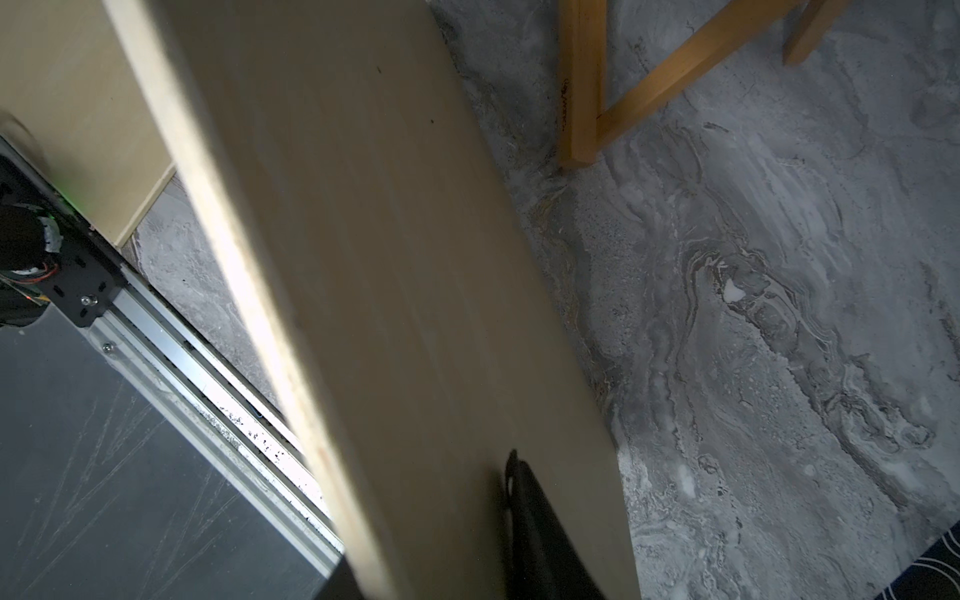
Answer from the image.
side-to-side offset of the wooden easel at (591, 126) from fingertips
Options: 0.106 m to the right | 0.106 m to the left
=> 0.106 m to the right
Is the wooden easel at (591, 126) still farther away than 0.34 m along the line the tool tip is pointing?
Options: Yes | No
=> No
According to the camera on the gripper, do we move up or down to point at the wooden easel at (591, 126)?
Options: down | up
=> up
